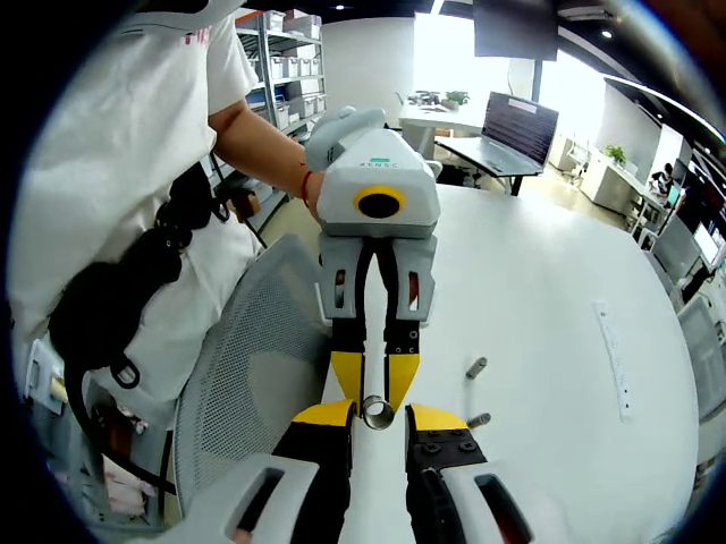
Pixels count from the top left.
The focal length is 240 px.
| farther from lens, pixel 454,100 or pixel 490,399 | pixel 454,100 |
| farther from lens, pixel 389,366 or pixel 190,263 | pixel 190,263 |
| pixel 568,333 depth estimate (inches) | 14.0 |
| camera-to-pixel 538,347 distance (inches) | 13.6 |
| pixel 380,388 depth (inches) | 12.8 |
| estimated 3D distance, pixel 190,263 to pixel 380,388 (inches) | 11.3 |
